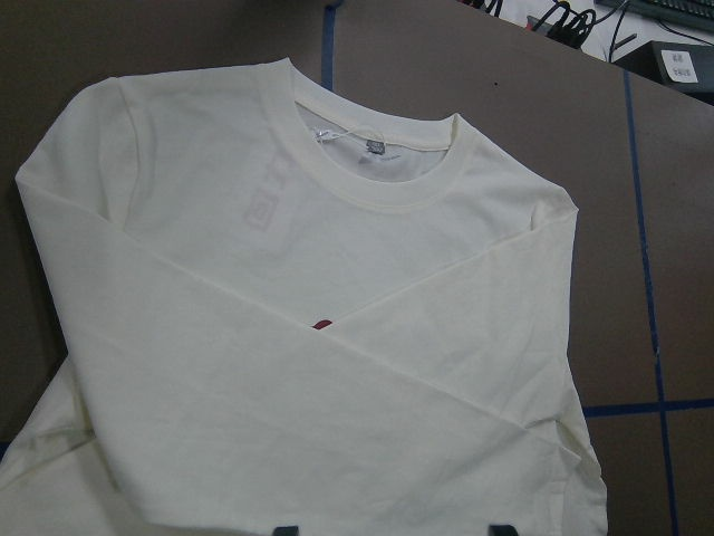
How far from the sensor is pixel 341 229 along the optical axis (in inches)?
15.96

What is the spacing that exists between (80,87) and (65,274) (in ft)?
0.40

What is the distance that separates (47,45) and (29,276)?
14.9 centimetres

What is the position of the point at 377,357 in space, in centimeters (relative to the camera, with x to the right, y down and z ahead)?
(1.5, 6.7, 40.0)

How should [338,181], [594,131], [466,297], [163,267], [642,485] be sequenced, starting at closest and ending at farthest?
[163,267], [338,181], [466,297], [642,485], [594,131]

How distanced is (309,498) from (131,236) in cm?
21.1

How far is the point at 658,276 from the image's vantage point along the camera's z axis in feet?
1.95

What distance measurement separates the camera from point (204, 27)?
38.1cm

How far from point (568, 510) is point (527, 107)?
0.39 meters

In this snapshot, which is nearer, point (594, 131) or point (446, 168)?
point (446, 168)

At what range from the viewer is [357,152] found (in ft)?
1.40

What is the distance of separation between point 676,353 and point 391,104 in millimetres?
429

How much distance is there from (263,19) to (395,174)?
16.0cm

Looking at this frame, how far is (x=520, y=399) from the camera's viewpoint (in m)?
0.46

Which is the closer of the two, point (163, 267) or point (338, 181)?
point (163, 267)

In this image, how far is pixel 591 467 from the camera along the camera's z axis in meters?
0.47

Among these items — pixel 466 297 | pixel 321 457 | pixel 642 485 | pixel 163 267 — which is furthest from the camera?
pixel 642 485

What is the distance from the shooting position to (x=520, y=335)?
47.3cm

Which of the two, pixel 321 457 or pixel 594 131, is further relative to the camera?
pixel 594 131

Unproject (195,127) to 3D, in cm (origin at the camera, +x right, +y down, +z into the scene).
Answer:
(-11.3, -10.0, 36.4)

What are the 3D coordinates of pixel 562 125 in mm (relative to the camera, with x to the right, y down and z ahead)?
(222, -157, 560)

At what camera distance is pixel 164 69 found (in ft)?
1.19

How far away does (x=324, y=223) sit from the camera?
39.9cm
